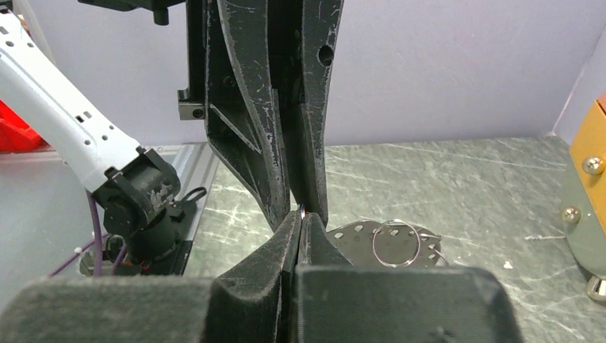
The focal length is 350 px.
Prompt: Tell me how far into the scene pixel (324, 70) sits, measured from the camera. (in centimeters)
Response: 16

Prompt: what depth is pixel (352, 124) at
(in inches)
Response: 28

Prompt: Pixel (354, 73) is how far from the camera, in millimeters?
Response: 647

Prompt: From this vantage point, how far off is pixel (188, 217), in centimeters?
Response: 54

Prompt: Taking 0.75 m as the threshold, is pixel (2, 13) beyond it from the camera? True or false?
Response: false

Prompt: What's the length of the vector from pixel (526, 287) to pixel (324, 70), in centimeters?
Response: 42

